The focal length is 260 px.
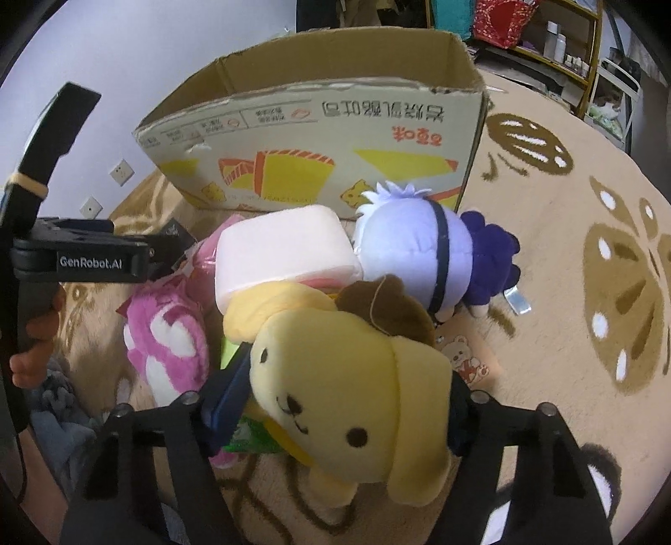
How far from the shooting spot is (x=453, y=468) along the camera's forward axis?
4.18 inches

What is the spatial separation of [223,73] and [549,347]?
390 millimetres

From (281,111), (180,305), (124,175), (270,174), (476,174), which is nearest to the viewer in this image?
(281,111)

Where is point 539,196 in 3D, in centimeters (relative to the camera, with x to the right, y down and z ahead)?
(18.4, -7.4, 17.1)

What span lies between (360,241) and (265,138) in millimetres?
82

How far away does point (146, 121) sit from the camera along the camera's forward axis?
0.475 ft

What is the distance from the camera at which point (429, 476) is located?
2.34 inches

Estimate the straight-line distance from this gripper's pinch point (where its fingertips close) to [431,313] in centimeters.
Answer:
5.8

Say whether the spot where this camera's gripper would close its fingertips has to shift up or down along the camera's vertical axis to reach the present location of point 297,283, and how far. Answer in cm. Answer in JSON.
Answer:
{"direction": "up", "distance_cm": 3.4}

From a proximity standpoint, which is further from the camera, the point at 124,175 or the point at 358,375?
the point at 124,175

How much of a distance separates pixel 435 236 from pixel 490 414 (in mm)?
86

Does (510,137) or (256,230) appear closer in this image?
(256,230)

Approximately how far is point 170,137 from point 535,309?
280 millimetres

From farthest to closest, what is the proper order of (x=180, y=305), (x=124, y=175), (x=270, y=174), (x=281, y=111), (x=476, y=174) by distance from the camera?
(x=124, y=175) → (x=476, y=174) → (x=270, y=174) → (x=180, y=305) → (x=281, y=111)

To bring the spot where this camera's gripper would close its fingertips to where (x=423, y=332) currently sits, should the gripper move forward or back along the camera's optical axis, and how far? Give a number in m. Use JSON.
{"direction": "back", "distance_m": 0.037}

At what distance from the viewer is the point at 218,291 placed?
0.403ft

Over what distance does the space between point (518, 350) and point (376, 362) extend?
0.379ft

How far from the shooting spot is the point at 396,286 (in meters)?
0.098

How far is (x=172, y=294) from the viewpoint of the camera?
0.442 ft

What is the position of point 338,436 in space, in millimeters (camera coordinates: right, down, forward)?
(1, 48, 68)

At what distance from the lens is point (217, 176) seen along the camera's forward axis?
0.175m

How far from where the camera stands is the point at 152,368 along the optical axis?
0.393 ft

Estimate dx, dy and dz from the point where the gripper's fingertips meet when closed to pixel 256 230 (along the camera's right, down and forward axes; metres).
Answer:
(-0.045, -0.063, 0.009)

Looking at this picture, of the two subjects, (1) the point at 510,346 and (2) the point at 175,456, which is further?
(1) the point at 510,346

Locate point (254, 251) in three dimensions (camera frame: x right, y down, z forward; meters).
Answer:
(-0.042, -0.014, 0.131)

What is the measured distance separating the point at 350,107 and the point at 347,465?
14.4 cm

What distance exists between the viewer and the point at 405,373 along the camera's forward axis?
2.88 inches
